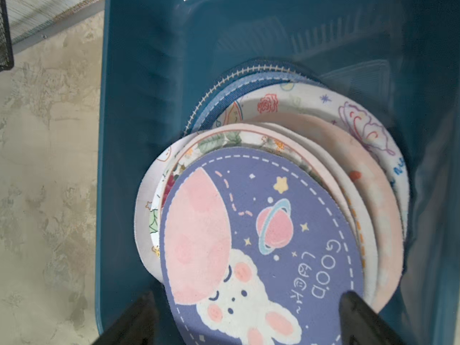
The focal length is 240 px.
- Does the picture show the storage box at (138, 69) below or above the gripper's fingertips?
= above
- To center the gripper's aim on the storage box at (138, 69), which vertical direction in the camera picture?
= up
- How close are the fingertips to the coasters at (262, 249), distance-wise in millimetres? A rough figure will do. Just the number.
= 87
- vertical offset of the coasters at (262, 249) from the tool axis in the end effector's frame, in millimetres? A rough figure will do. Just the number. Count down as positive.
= 42
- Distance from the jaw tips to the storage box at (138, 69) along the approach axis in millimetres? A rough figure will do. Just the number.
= 187
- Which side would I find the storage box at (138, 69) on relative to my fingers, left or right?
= left
